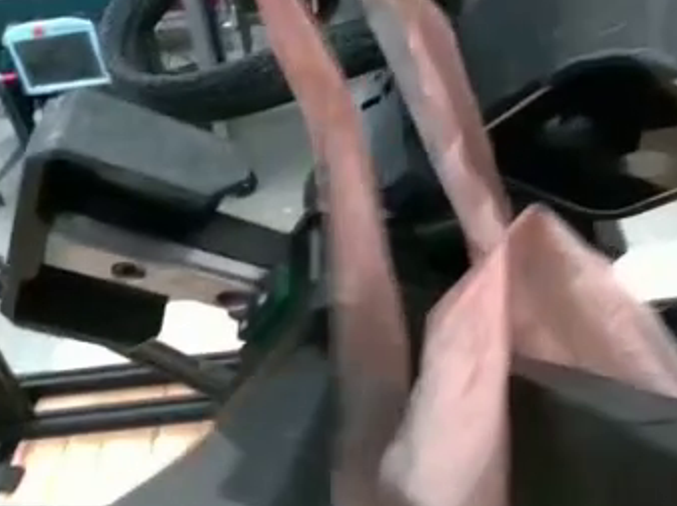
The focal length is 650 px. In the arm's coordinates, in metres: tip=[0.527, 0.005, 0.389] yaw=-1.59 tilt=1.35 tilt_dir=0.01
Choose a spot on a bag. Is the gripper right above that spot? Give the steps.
Bag: at (537, 305)
Where the gripper would land: (395, 369)
Error right in the picture ~ 0.021 m
Error up in the picture ~ -0.011 m (measured parallel to the ground, though from here the point appears above the landing spot)
Picture right, in the arm's axes = (cos(yaw), sin(yaw)) = (cos(-1.59), sin(-1.59)) = (-0.019, -1.000)
Picture up, in the arm's axes = (-sin(yaw), cos(yaw)) = (1.000, -0.019)
Move = error right * picture right + error up * picture up = 0.021 * (-0.019, -1.000) + (-0.011) * (1.000, -0.019) = (-0.011, -0.021) m
New position = tip + move = (0.527, 0.005) + (-0.011, -0.021) = (0.516, -0.016) m
Length of the move = sqrt((-0.011)**2 + (-0.021)**2) = 0.024 m
Lined up (within 0.02 m)? 0.024 >= 0.02, so no
